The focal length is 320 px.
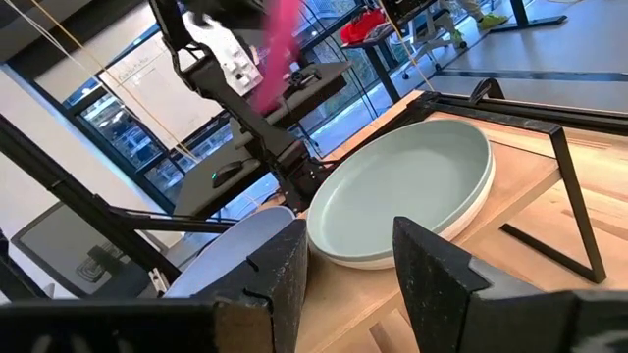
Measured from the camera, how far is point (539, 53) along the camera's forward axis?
244.9 cm

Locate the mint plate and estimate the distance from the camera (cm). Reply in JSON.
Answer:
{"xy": [412, 181], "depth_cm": 31.5}

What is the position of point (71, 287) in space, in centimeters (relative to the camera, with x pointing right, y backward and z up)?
(-165.0, -208.0, -73.5)

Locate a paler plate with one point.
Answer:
(387, 257)

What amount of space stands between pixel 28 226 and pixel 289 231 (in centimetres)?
270.3

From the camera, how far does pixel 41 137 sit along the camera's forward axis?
2946 mm

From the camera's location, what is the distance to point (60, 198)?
0.59 m

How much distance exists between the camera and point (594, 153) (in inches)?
16.23

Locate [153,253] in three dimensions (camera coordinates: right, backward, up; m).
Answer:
(-0.364, -0.687, -0.167)

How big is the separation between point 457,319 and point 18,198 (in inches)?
131.09

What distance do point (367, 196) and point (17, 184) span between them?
3.13m

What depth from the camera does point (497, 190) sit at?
257mm

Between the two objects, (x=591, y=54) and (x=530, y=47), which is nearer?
(x=591, y=54)

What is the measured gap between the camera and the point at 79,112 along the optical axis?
3.17 metres

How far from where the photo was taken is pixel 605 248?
0.32 metres

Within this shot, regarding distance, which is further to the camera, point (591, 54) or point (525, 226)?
point (591, 54)

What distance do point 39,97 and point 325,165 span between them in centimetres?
357.4

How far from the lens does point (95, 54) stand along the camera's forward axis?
303.2 centimetres
